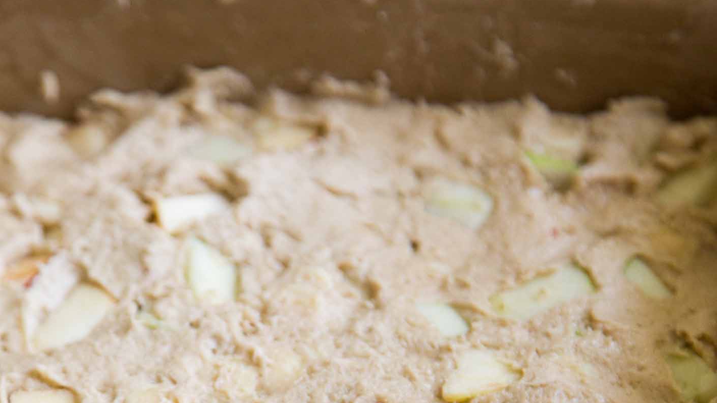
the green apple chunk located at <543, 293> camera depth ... 40 cm.
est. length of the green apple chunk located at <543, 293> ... 2 cm.
